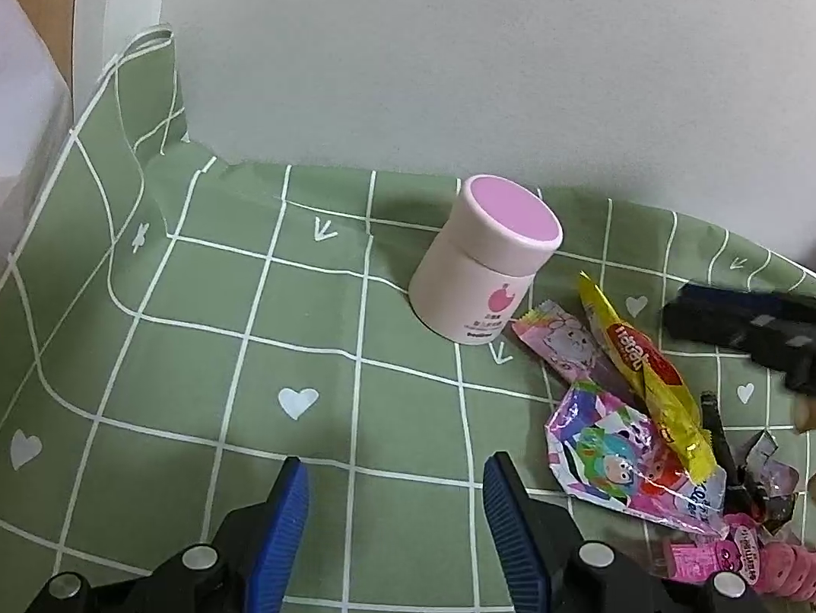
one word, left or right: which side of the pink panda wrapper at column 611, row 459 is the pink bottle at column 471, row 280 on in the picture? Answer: Left
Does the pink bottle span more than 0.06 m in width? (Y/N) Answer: N
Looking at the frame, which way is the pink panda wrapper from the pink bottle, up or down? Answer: Down
